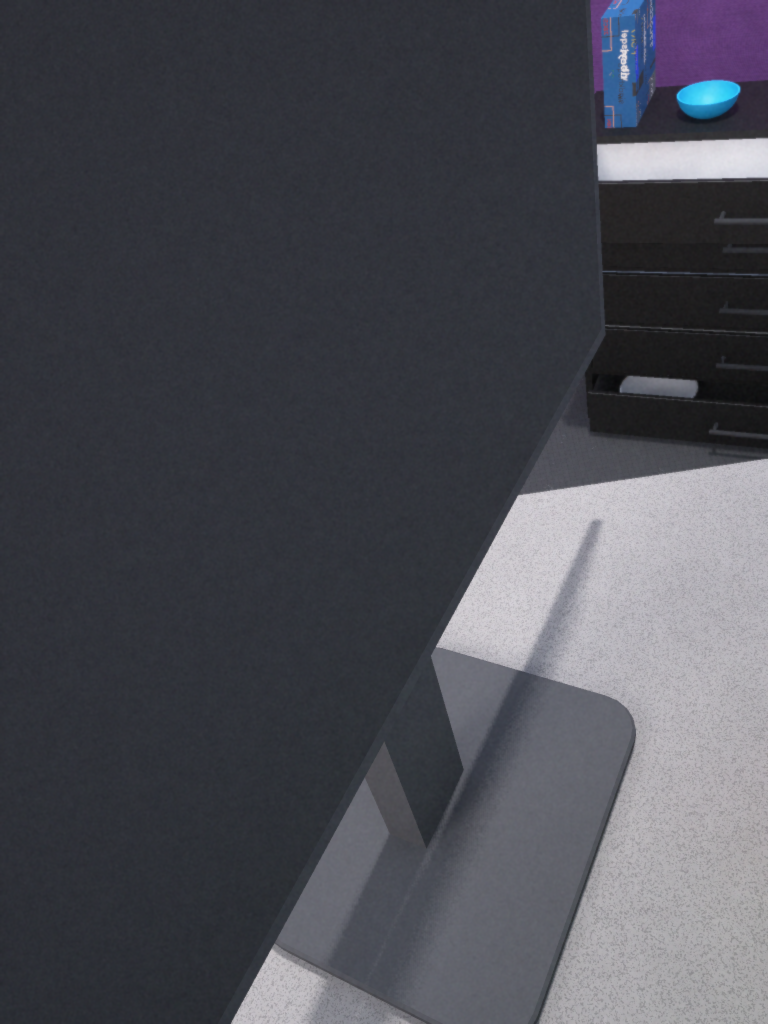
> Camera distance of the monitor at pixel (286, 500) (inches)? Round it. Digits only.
12
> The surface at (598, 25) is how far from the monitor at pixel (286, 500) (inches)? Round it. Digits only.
116
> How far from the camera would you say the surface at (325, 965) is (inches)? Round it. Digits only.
19
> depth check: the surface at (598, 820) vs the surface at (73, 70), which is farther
surface at (598, 820)
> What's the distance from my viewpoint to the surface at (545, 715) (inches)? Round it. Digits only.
23
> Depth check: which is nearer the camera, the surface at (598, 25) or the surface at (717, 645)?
surface at (717, 645)
